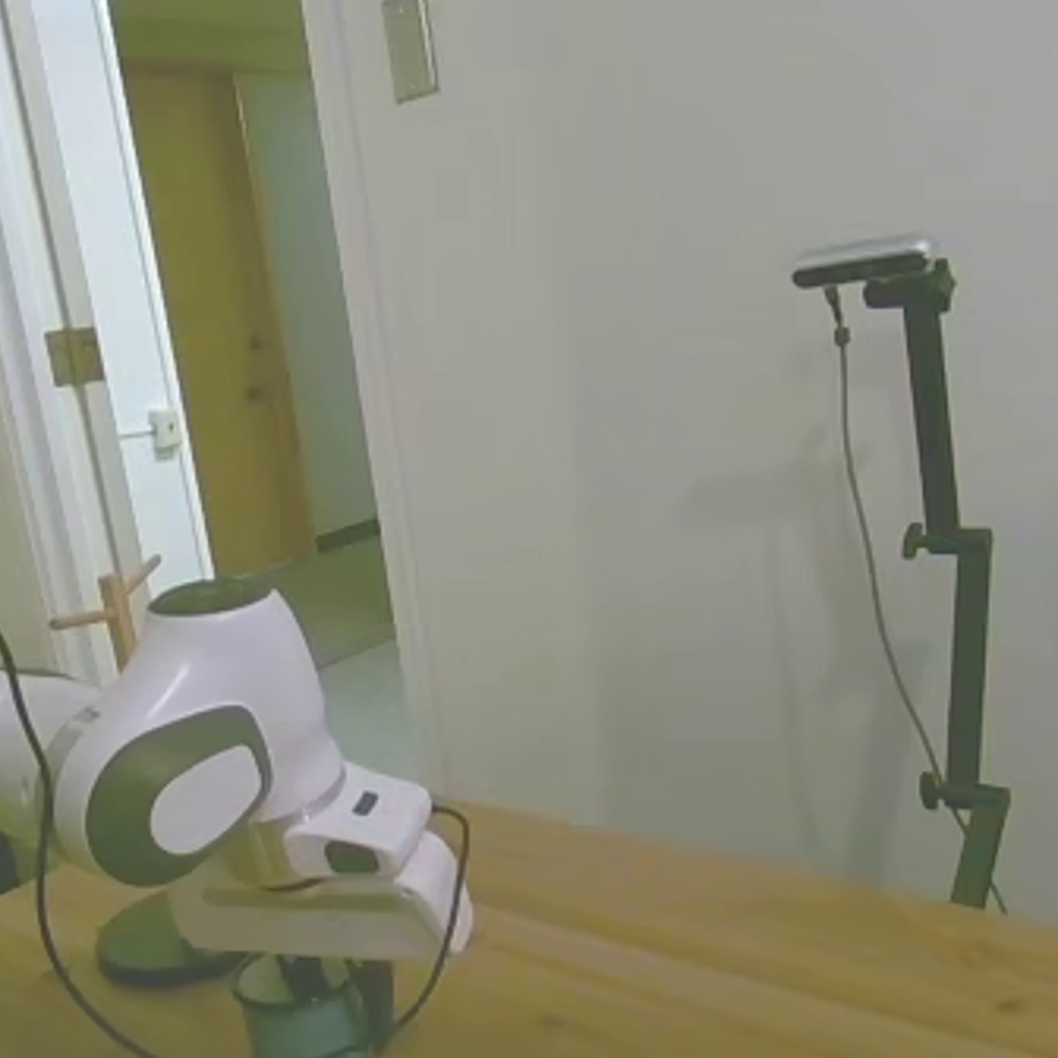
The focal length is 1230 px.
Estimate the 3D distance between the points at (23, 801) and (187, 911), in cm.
18.2
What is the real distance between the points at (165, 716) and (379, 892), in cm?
18.5
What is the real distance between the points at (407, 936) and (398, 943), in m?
0.009
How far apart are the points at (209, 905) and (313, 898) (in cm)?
7.7
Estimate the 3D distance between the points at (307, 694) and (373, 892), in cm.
13.4
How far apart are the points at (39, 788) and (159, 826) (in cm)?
7.1
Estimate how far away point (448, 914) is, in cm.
72.9
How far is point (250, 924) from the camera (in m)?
0.786
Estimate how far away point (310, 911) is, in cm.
76.4
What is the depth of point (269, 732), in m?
0.682
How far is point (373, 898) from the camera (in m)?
0.745
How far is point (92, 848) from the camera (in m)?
0.617
